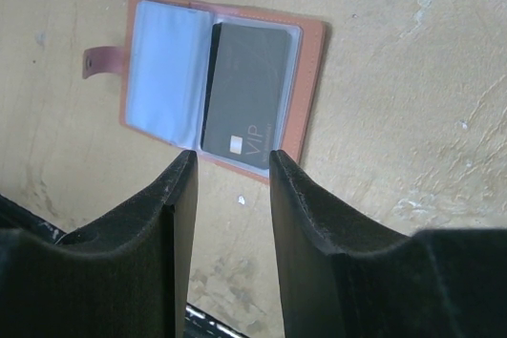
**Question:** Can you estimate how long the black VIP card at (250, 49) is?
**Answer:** 84 millimeters

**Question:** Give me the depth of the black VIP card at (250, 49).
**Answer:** 257 millimeters

